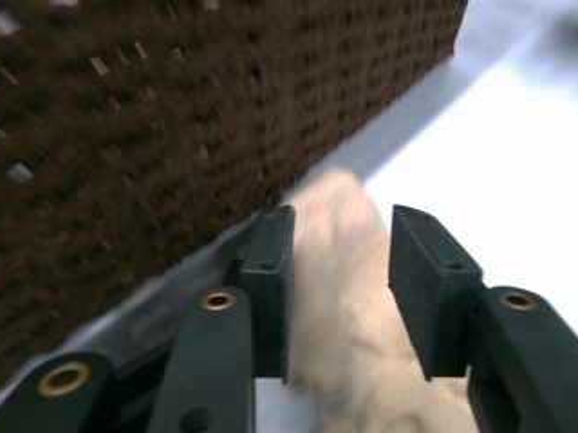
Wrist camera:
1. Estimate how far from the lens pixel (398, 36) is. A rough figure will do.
around 20 centimetres
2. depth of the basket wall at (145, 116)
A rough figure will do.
around 11 centimetres
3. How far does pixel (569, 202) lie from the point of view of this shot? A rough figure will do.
around 20 centimetres
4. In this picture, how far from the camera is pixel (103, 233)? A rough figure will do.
around 13 centimetres
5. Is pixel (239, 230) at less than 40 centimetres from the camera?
yes
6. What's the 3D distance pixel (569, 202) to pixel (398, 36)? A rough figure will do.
around 13 centimetres
